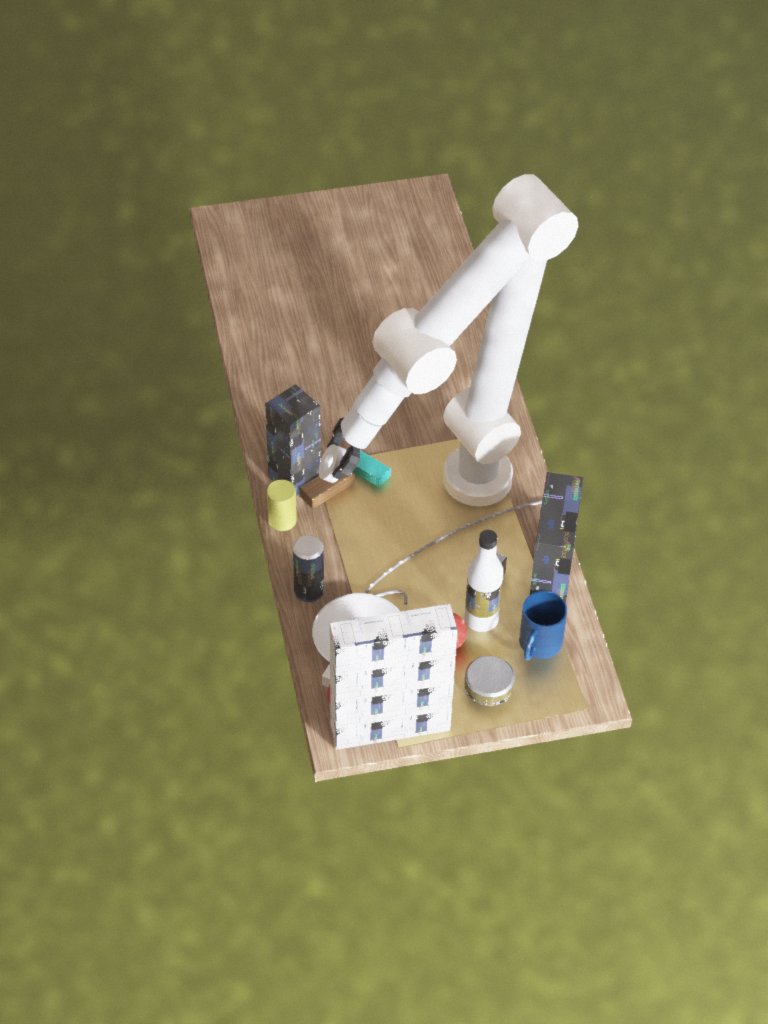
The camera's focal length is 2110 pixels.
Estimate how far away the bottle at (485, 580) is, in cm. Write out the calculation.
Physical span ≈ 5.8 cm
Edge pixels: (467, 579), (501, 582)
Span in pixels = √((501 - 467)² + (582 - 579)²) = 34 px
Distance from the camera = focal length · physical span / span in pixels = 2110 · 5.8 / 34 = 359.9 cm
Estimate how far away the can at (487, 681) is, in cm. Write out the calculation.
Physical span ≈ 8.5 cm
Edge pixels: (464, 681), (514, 681)
Span in pixels = 514 - 464 = 50 px
Distance from the camera = focal length · physical span / span in pixels = 2110 · 8.5 / 50 = 358.7 cm
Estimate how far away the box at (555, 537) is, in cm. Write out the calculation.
Physical span ≈ 20.3 cm
Edge pixels: (548, 590), (564, 474)
Span in pixels = √((564 - 548)² + (590 - 474)²) = 117 px
Distance from the camera = focal length · physical span / span in pixels = 2110 · 20.3 / 117 = 366.1 cm
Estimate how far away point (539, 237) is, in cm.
338.9
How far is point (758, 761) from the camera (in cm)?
454.9
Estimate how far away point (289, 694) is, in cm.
464.1
